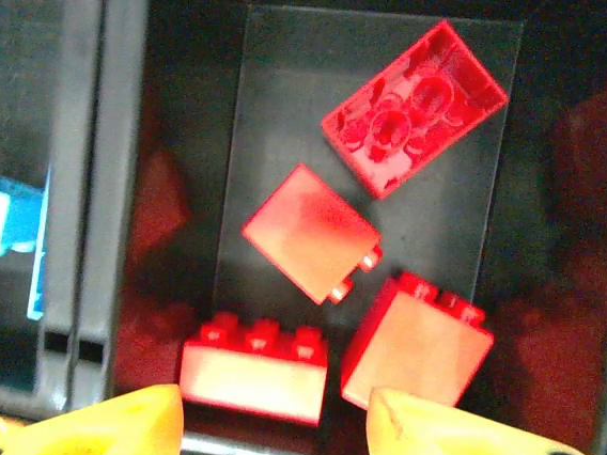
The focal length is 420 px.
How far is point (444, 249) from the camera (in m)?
0.154
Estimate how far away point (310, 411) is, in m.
0.135
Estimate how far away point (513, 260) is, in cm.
12.8
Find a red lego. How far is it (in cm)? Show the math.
Pixel: (436, 93)
Opposite edges: (380, 72), (444, 150)
Size in the image = √((444 - 380)² + (150 - 72)²) = 101 px
True size ≈ 3.1 cm
Depth = focal length · true size / size in the image = 420 · 3.1 / 101 = 12.9 cm
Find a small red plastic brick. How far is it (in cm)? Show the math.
Pixel: (263, 371)
Opposite edges: (183, 352), (325, 379)
Size in the image = √((325 - 183)² + (379 - 352)²) = 145 px
True size ≈ 4.8 cm
Depth = focal length · true size / size in the image = 420 · 4.8 / 145 = 13.9 cm
